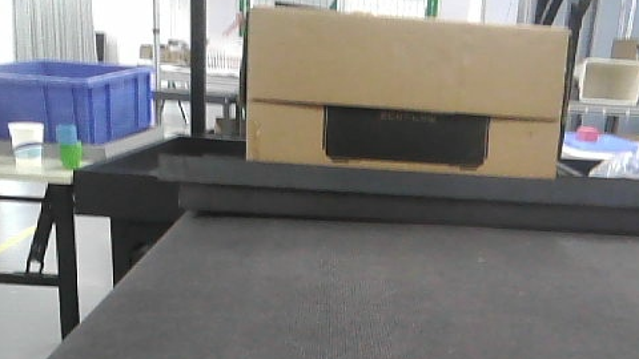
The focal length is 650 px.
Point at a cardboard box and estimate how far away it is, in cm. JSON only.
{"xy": [358, 91], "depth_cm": 91.0}
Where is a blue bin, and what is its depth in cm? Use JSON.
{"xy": [101, 97], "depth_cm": 142.9}
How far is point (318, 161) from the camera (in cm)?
92.7
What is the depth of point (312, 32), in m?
0.892
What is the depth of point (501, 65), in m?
0.915
